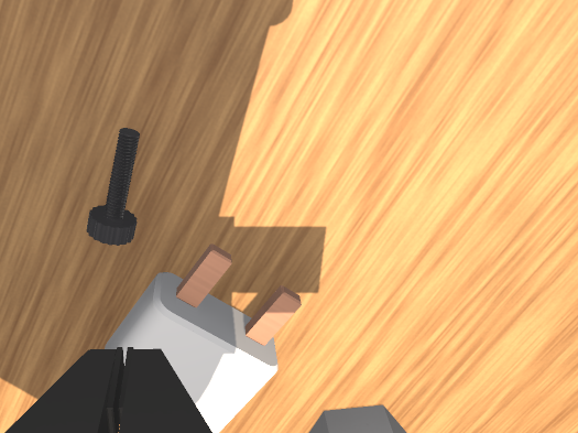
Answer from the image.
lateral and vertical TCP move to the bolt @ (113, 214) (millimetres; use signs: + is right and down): [-8, -2]
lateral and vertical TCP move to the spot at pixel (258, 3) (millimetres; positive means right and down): [+26, -49]
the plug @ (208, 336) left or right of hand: right
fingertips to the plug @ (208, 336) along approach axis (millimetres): 41
